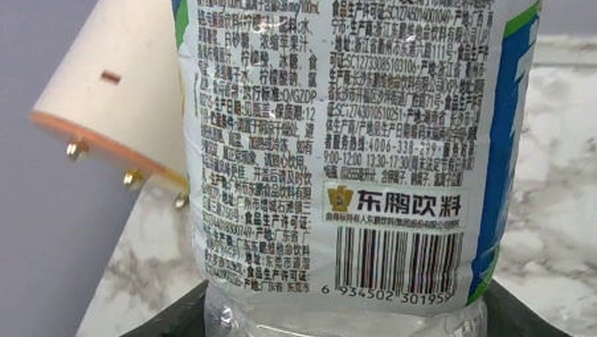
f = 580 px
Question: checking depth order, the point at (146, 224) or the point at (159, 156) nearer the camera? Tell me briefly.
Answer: Pretty sure it's the point at (159, 156).

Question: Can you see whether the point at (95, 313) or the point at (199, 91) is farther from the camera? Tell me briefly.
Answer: The point at (95, 313), by depth.

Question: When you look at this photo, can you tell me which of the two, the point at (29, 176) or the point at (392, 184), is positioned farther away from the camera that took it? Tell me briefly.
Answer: My answer is the point at (29, 176).

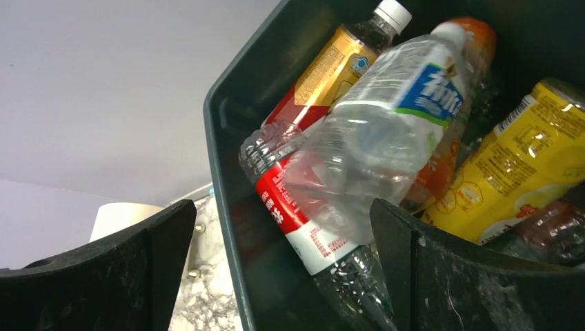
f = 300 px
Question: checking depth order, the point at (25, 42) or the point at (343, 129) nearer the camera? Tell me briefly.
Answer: Pretty sure it's the point at (343, 129).

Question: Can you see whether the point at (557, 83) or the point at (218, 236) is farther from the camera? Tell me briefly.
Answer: The point at (218, 236), by depth.

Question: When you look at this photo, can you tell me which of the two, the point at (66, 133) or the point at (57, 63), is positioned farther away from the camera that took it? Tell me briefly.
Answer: My answer is the point at (66, 133).

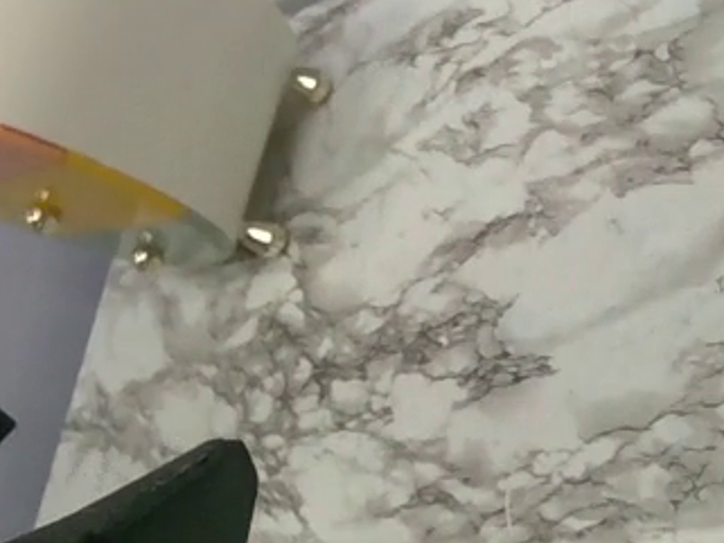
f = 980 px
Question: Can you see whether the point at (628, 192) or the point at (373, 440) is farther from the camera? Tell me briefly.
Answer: The point at (373, 440), by depth.

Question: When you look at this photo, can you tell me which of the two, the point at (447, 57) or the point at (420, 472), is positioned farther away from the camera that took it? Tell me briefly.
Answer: My answer is the point at (447, 57).

